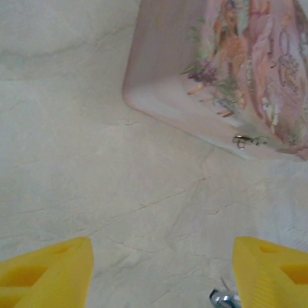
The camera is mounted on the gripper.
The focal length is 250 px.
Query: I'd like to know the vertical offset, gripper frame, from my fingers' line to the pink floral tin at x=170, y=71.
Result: up 1.9 inches
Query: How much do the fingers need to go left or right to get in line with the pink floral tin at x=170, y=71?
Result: right 0.3 inches
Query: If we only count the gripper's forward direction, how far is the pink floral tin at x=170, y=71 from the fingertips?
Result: approx. 4.6 inches
